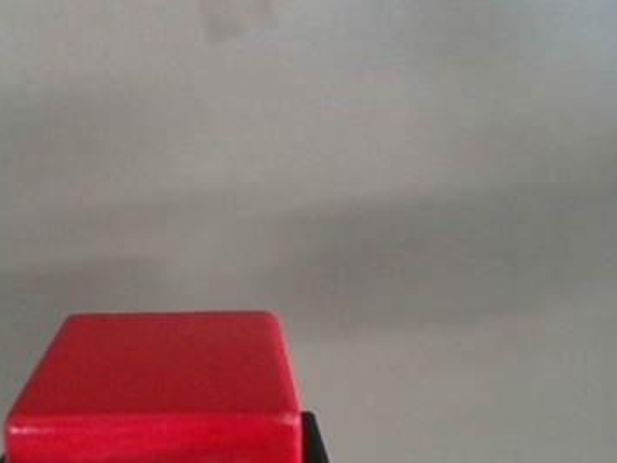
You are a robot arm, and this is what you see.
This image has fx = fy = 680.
point (568, 284)-point (134, 123) closer to camera: Point (134, 123)
proximity winner point (183, 253) vs point (149, 407): Point (149, 407)
point (274, 416) distance from viewpoint: 4.4 in
